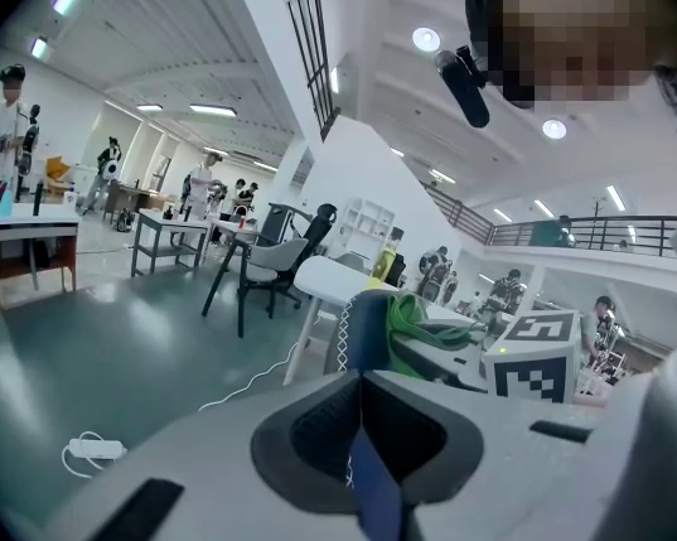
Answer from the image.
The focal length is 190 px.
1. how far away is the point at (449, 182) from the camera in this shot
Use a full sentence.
From the viewpoint of this photo, the point at (449, 182) is 6.96m away.
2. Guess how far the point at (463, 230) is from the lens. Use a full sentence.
The camera is separated from the point at (463, 230) by 5.11m.
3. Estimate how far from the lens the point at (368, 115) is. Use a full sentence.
Looking through the camera, the point at (368, 115) is about 5.65m away.
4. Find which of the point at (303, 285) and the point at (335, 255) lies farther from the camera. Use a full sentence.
Of the point at (303, 285) and the point at (335, 255), the one farther from the camera is the point at (335, 255).
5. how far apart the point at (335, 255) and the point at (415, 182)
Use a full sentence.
The point at (415, 182) lies at a distance from the point at (335, 255) of about 2.39m.
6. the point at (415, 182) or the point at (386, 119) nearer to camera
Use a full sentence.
Looking at the point at (415, 182) and the point at (386, 119), what sits nearer the lens is the point at (415, 182).
